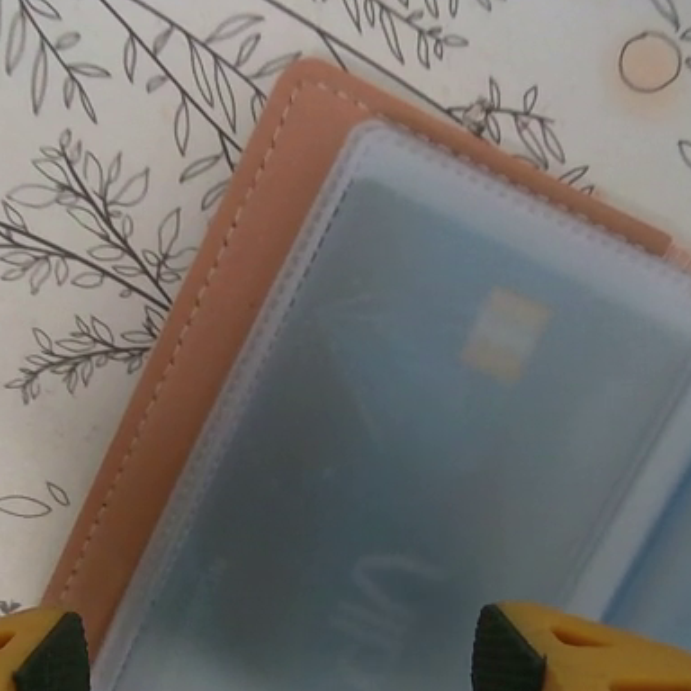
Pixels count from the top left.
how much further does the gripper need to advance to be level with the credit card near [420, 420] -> 1.6 cm ahead.
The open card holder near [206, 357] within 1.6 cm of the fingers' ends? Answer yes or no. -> no
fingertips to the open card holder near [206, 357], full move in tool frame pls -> It's 1.1 cm left, 3.0 cm up and 2.5 cm forward.
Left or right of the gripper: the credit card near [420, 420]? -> The answer is right.
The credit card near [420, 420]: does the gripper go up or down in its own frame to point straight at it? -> To aim directly at the credit card near [420, 420], the end effector must shift, in its own frame, up.
